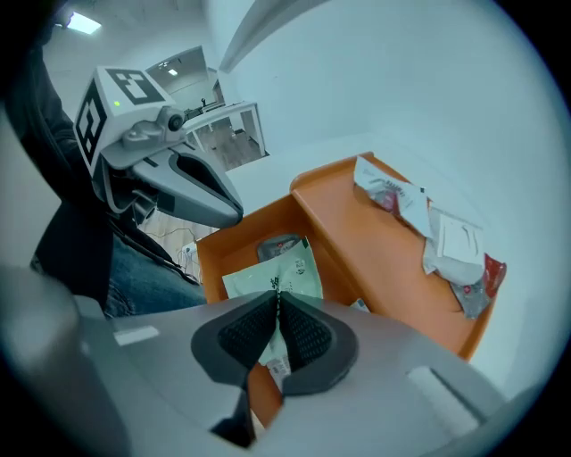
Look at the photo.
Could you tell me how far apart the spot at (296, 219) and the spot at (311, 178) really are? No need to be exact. 60 mm
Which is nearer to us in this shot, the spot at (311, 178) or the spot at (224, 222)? the spot at (224, 222)
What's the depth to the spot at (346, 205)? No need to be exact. 130 mm
